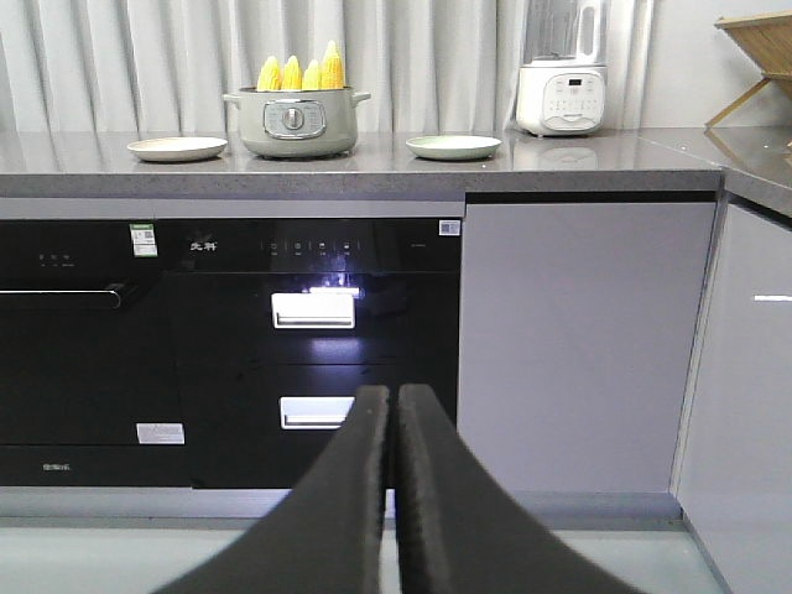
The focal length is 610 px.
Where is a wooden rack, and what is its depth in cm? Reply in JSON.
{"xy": [759, 38], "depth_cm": 145.2}
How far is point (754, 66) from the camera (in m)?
1.64
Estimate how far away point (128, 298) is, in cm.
122.5
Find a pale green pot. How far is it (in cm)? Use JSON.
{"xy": [295, 120], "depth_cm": 126.1}
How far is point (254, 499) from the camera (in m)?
1.42
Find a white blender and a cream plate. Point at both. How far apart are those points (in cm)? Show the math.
White blender: at (559, 81), depth ≈ 146.3 cm
Cream plate: at (178, 150), depth ≈ 126.4 cm
Difference across the image ≈ 85.7 cm
Depth difference = 146.3 - 126.4 = 19.9 cm
Total distance = sqrt(difference across the image^2 + depth difference^2) = sqrt(85.7^2 + 19.9^2) = 88.0 cm
